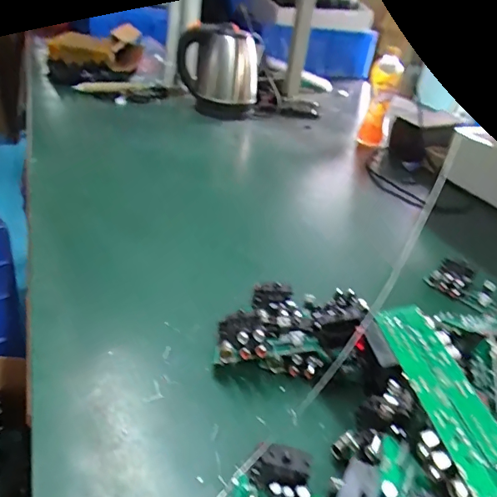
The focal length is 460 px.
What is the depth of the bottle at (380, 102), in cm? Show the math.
Edges: (394, 47), (364, 145)
Actual span ≈ 23.9 cm
Span in the image = √((394 − 364)² + (145 − 47)²) = 102 px
Distance from the camera = focal length × actual span ÷ span in the image = 460 × 23.9 ÷ 102 = 107.8 cm
